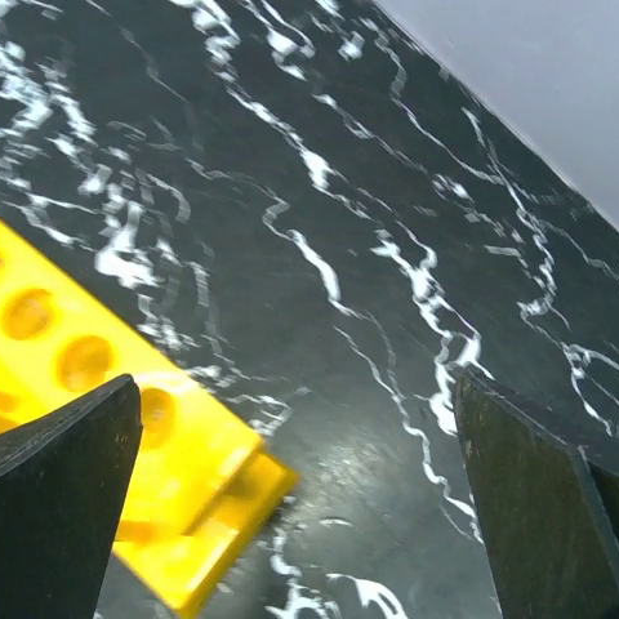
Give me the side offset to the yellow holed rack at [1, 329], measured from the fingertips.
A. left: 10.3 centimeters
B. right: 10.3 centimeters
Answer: A
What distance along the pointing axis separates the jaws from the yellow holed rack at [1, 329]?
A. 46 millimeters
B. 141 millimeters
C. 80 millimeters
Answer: A
